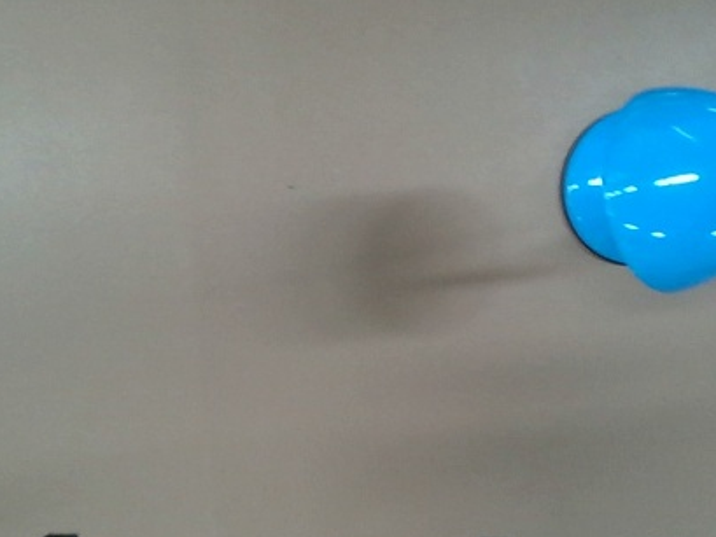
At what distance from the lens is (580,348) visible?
63.2 cm

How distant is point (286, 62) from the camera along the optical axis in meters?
0.579

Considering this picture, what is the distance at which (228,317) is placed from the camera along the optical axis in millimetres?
583

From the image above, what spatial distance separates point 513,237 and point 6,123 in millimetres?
443

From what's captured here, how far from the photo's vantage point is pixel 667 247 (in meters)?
0.377

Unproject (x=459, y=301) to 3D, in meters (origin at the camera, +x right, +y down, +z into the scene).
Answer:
(0.090, 0.031, 0.612)

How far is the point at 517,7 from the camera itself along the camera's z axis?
0.605 metres

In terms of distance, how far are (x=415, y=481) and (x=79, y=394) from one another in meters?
0.309

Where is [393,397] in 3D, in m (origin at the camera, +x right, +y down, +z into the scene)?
(0.031, 0.117, 0.608)

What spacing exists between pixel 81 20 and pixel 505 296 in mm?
430

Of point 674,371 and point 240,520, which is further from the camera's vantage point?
point 674,371

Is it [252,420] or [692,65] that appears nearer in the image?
[252,420]

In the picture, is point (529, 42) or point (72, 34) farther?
point (529, 42)

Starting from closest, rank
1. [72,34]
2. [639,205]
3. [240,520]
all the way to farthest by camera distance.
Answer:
[639,205] → [72,34] → [240,520]

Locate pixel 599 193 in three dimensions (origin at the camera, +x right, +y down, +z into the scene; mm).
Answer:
(211, -65, 607)

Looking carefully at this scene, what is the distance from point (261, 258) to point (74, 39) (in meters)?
0.235

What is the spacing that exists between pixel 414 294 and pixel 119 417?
279 millimetres

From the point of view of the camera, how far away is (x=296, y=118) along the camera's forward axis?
22.93 inches

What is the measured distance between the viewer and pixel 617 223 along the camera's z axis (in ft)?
1.263

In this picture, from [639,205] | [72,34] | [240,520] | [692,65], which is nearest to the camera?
[639,205]

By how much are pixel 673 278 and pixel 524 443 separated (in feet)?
0.942

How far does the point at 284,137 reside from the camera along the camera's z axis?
1.909 ft

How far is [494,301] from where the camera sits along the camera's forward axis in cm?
61.7
